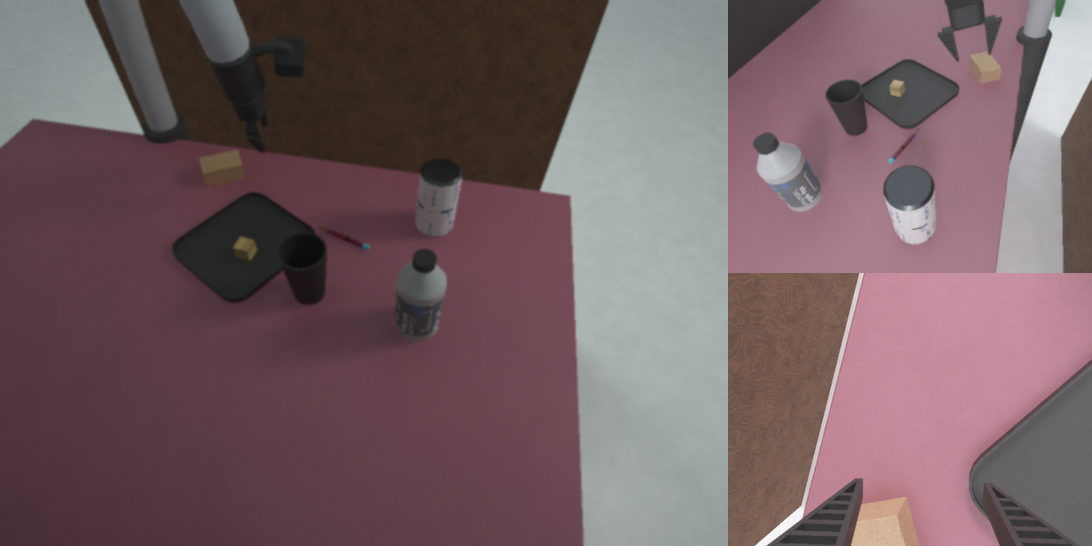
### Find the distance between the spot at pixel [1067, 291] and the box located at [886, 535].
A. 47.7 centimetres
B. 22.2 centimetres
B. 22.2 centimetres

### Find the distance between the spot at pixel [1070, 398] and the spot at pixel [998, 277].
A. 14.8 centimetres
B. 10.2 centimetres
B. 10.2 centimetres

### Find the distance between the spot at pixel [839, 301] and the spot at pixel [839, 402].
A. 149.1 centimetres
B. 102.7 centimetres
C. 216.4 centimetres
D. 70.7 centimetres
D. 70.7 centimetres

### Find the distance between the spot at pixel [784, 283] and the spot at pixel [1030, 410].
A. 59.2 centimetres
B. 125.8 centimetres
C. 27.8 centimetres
A. 59.2 centimetres

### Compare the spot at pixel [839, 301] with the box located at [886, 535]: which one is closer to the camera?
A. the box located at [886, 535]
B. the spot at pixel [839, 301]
A. the box located at [886, 535]

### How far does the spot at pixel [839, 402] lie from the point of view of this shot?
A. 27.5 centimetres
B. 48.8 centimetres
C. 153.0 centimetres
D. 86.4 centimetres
A. 27.5 centimetres

